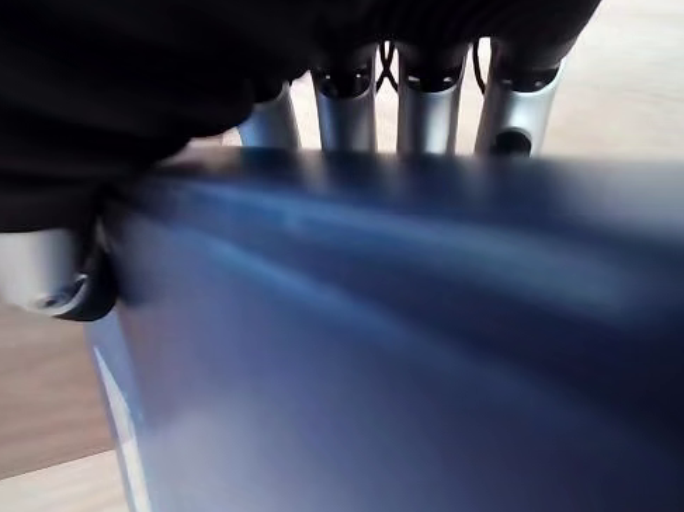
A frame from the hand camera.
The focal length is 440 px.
Which is closer to the camera if you compare the point at 214,505 and the point at 148,443?
(A) the point at 214,505
(B) the point at 148,443
(A) the point at 214,505
whether the point at 4,219 is farther from the viewer than the point at 607,211
(A) No
(B) Yes
(B) Yes
dist the point at 311,501 to the point at 627,178?
(A) 12.0 cm
(B) 5.8 cm
(C) 24.7 cm
(B) 5.8 cm
i need the depth for the point at 627,178
(A) 4.5 cm
(B) 2.9 cm
(A) 4.5 cm
So how far away from us is the point at 311,501 in this picture?
(A) 4.2 cm
(B) 6.3 cm
(B) 6.3 cm
Taking depth into account, what's the distance between the point at 214,505 and the point at 4,219?
(A) 1.8 cm
(B) 6.8 cm
(C) 0.9 cm
(D) 3.5 cm
(B) 6.8 cm
